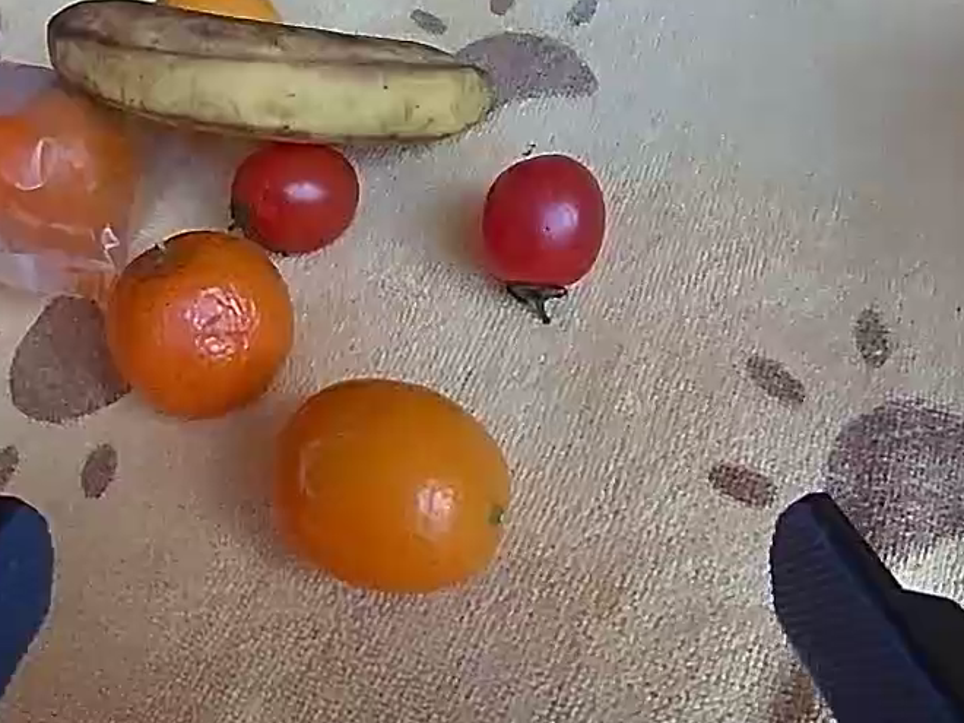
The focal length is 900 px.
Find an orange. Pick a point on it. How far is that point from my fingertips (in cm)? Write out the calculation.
Where the fingertips would meet: at (411, 503), depth ≈ 12.9 cm
Orange: at (393, 487), depth ≈ 13.9 cm
Ahead = object depth - fingertip depth = 13.9 - 12.9 = 1.0 cm
Right of the fingertips ≈ -0.3 cm
Down from the fingertips ≈ 0.0 cm
Straight-line distance = √(ahead² + right² + down²) = √(1.0² + (-0.3)² + 0.0²) = 1.0 cm
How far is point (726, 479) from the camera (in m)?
0.16
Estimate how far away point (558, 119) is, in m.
0.24
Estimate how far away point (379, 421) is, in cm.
14.6
